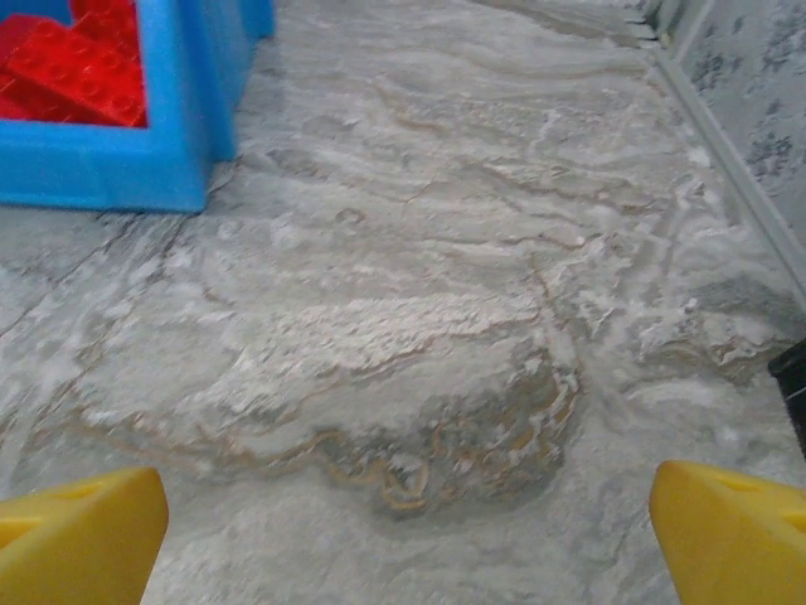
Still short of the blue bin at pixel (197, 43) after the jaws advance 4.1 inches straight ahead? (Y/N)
Y
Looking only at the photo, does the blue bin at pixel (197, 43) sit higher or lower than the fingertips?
In the photo, the blue bin at pixel (197, 43) appears higher than the fingertips.
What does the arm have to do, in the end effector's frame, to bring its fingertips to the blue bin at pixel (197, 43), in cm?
Shift 9.2 centimetres left, 8.4 centimetres up and 17.4 centimetres forward.
